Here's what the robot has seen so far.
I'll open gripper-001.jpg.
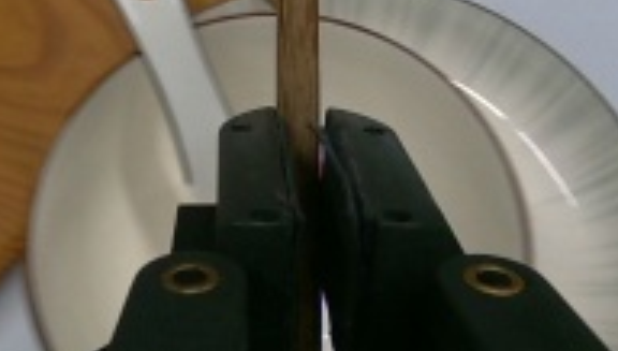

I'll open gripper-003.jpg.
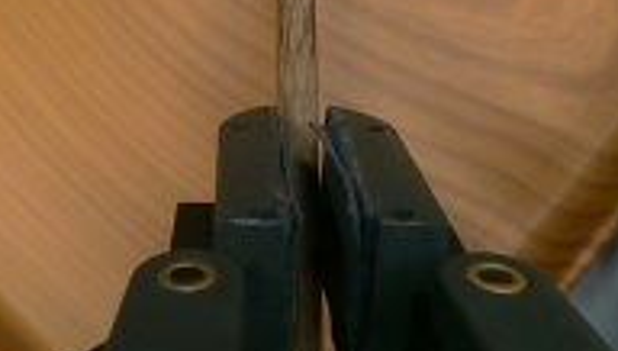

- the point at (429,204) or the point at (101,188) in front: point at (429,204)
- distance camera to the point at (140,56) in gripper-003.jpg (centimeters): 14.1
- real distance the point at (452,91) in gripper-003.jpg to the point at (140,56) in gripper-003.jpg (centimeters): 6.4
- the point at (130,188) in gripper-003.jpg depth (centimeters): 13.5
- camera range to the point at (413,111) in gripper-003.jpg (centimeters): 14.4
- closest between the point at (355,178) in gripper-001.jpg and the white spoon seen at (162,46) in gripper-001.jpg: point at (355,178) in gripper-001.jpg
